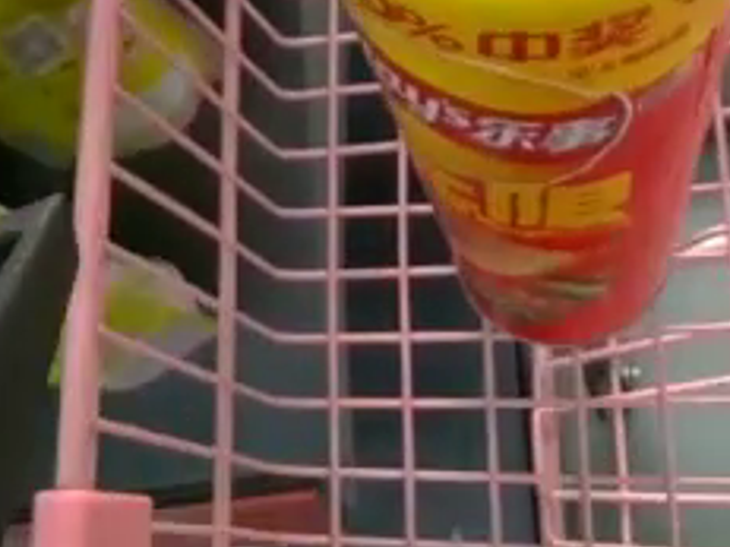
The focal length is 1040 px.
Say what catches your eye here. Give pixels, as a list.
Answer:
- pink cart (124, 80)

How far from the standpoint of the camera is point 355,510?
0.470 meters

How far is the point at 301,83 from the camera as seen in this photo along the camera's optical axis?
48.4 centimetres

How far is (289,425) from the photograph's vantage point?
1.433 feet

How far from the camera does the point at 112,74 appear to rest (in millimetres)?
247

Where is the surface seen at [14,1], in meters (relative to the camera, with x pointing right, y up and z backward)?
(-0.133, 0.103, -0.396)

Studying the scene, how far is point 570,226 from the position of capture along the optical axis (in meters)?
0.204

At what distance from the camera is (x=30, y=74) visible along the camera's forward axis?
43.5 cm

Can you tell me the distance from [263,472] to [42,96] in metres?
0.186

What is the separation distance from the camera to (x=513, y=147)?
0.168 metres

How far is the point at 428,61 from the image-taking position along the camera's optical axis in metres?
0.148

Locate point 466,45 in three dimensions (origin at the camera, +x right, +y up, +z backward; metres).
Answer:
(0.013, 0.030, -0.137)
